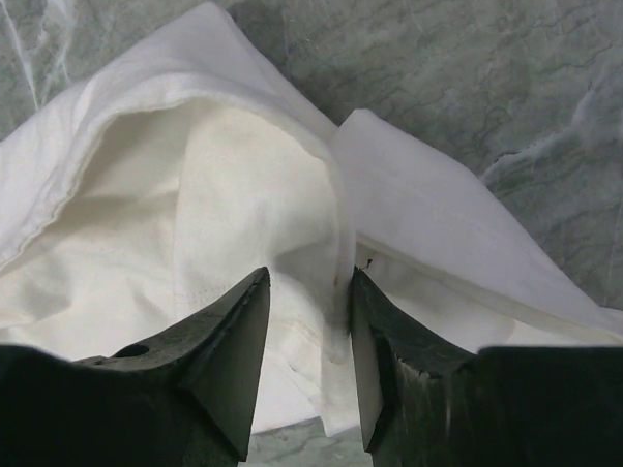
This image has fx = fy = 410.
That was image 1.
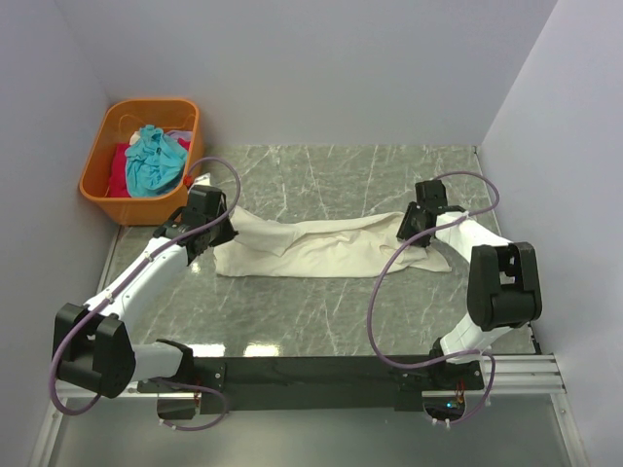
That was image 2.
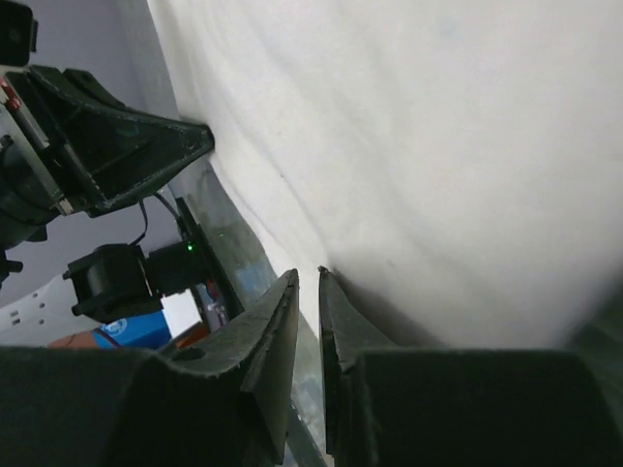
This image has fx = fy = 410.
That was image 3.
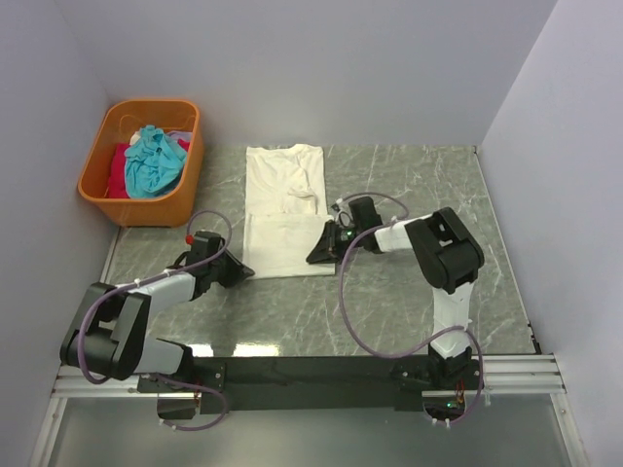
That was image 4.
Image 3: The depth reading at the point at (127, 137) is 26.5 cm.
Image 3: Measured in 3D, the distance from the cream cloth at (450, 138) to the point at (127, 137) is 24.4 cm.
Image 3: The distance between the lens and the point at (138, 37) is 46.1 cm.
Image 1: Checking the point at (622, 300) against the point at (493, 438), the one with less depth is the point at (493, 438).
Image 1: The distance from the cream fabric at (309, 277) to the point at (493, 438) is 12.3 cm.
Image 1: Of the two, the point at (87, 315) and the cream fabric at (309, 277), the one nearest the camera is the cream fabric at (309, 277).
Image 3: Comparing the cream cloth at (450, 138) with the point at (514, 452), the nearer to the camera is the point at (514, 452).
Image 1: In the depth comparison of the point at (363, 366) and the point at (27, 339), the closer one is the point at (363, 366).
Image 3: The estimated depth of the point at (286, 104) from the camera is 12.9 cm.
